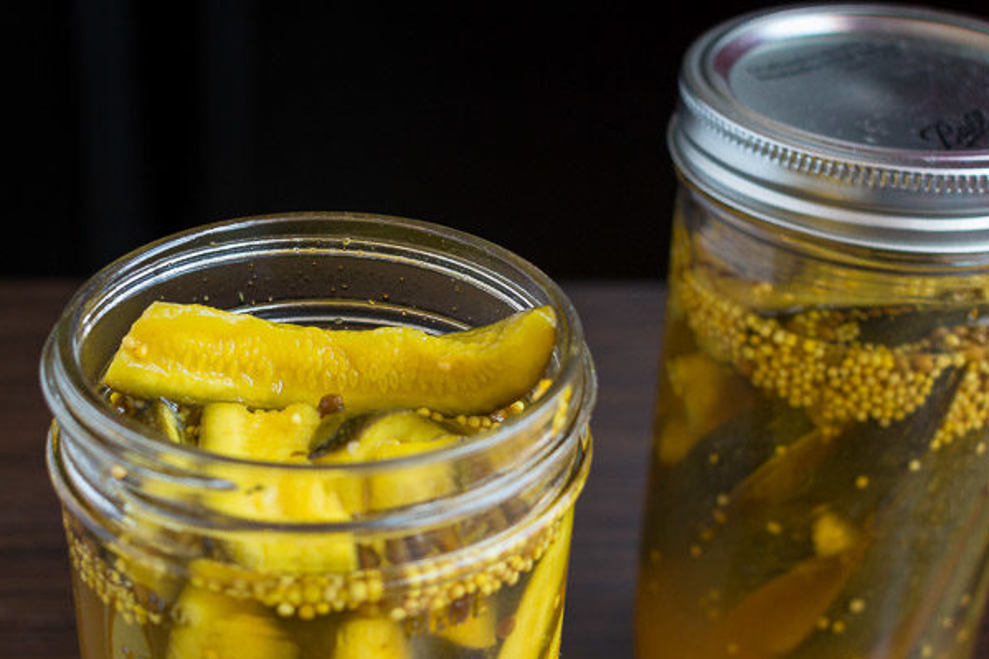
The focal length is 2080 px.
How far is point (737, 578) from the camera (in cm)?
39.6
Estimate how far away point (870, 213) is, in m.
0.357
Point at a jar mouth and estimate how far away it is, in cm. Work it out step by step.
Position in the image: (307, 246)
Opposite edges: (50, 336), (575, 321)
Span in the image = sqrt((575 - 50)^2 + (336 - 321)^2) = 525 px
True span: about 8.3 cm
Distance from the camera = focal length * true span / span in the image = 2080 * 8.3 / 525 = 32.9 cm
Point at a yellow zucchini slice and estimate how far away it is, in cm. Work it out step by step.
Position in the image: (327, 362)
Opposite edges: (116, 359), (542, 365)
Span in the image = sqrt((542 - 116)^2 + (365 - 359)^2) = 426 px
True span: about 6.5 cm
Distance from the camera = focal length * true span / span in the image = 2080 * 6.5 / 426 = 31.7 cm
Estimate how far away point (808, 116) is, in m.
0.388
